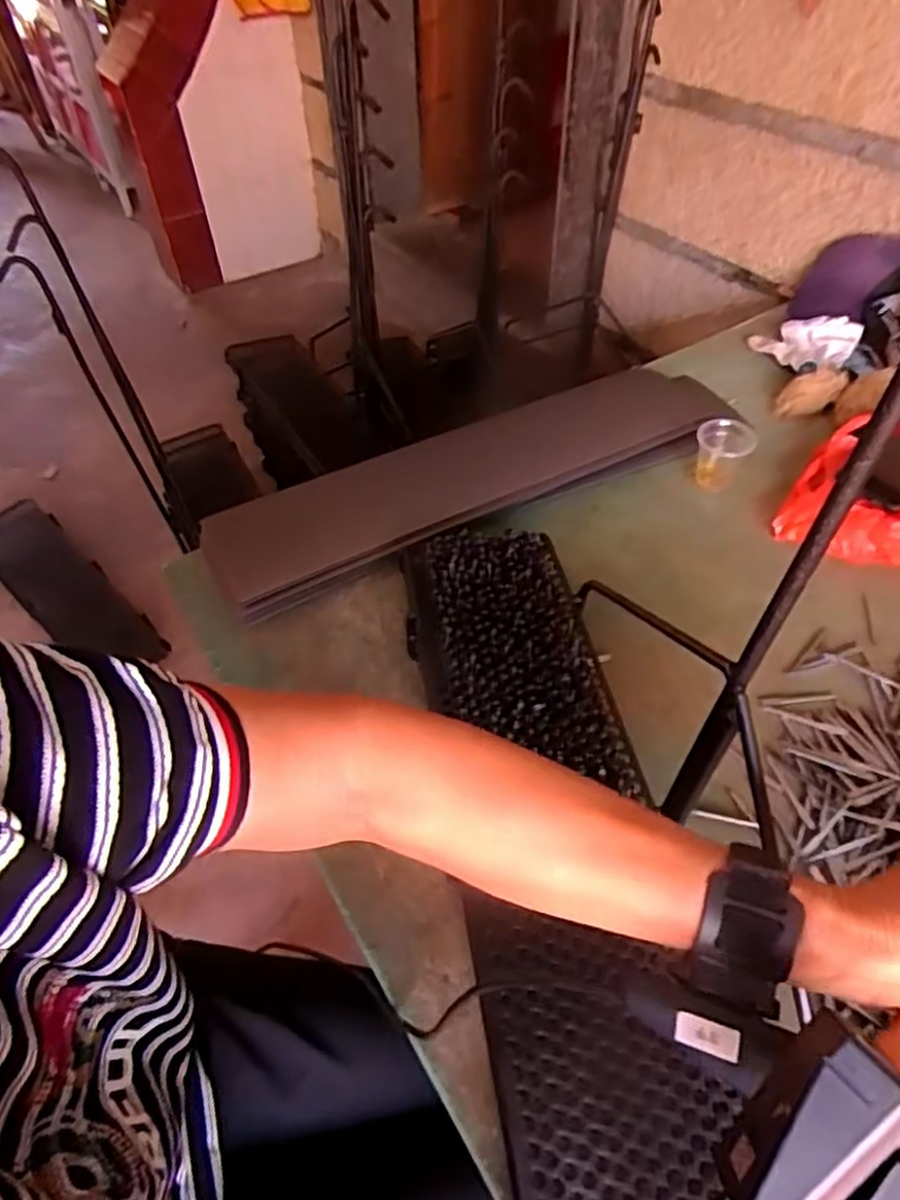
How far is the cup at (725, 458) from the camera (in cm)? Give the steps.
Edge pixels: (718, 418), (718, 489)
True size ≈ 8.3 cm
Size in the image = 489 - 418 = 71 px
Focal length ≈ 710 px
Distance from the camera = focal length · true size / size in the image = 710 · 8.3 / 71 = 83.0 cm
